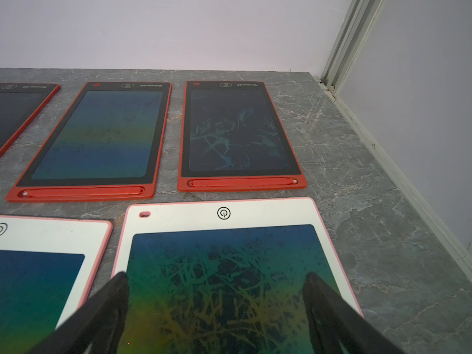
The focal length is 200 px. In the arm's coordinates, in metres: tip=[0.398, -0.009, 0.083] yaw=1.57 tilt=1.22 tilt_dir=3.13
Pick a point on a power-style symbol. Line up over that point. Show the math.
Power-style symbol: at (222, 213)
Going straight down, the gripper lands at: (213, 315)
Gap right in the image: about 0.009 m
Gap up in the image: about 0.078 m
Image right, in the arm's axes = (cos(yaw), sin(yaw)) = (cos(1.57), sin(1.57)) = (0.001, 1.000)
Image up, in the arm's axes = (-sin(yaw), cos(yaw)) = (-1.000, 0.001)
Move = gap right * image right + gap up * image up = 0.009 * (0.001, 1.000) + 0.078 * (-1.000, 0.001) = (-0.078, 0.009) m
Target = tip + move = (0.398, -0.009) + (-0.078, 0.009) = (0.320, 0.000) m
Length of the move = sqrt((-0.078)^2 + 0.009^2) = 0.079 m
Lined up already (within 0.02 m)? 0.079 >= 0.02, so no
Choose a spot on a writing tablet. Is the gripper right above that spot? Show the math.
Writing tablet: at (95, 161)
Going straight down, the gripper lands at: (213, 315)
Gap right in the image: about -0.141 m
Gap up in the image: about 0.139 m
Image right, in the arm's axes = (cos(yaw), sin(yaw)) = (cos(1.57), sin(1.57)) = (0.001, 1.000)
Image up, in the arm's axes = (-sin(yaw), cos(yaw)) = (-1.000, 0.001)
Move = gap right * image right + gap up * image up = -0.141 * (0.001, 1.000) + 0.139 * (-1.000, 0.001) = (-0.139, -0.141) m
Target = tip + move = (0.398, -0.009) + (-0.139, -0.141) = (0.259, -0.150) m
Length of the move = sqrt((-0.139)^2 + (-0.141)^2) = 0.198 m
Lined up (within 0.02 m)? 0.198 >= 0.02, so no
